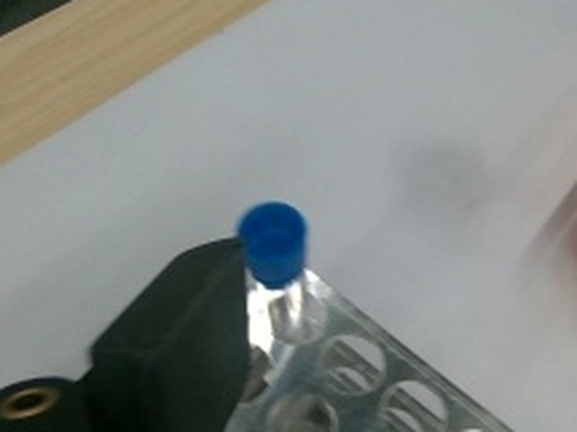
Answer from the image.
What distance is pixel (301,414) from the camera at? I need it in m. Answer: 0.166 m
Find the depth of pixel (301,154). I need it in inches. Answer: 12.2 in
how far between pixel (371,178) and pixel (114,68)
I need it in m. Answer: 0.171 m
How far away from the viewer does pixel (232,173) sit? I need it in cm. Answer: 30.2 cm
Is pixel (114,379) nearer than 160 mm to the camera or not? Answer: yes
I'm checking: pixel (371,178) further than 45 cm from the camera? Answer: no
